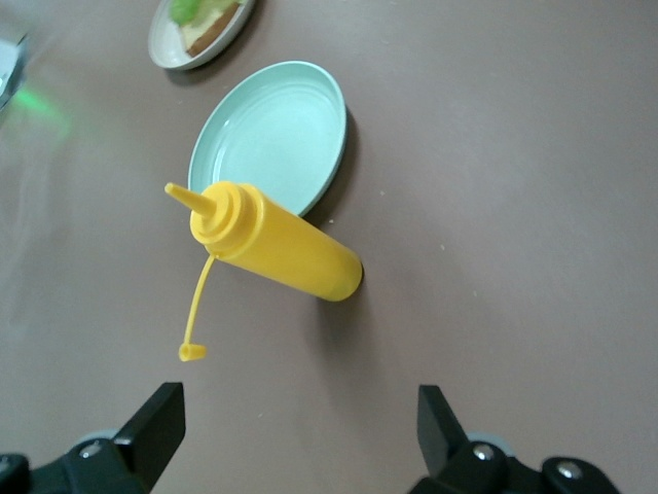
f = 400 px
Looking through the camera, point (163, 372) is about 41.7 cm away.
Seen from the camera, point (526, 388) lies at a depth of 25.1 cm.
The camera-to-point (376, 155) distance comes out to 35.9 cm.
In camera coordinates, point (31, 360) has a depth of 54.7 cm.
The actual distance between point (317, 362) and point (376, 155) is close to 18.8 cm.
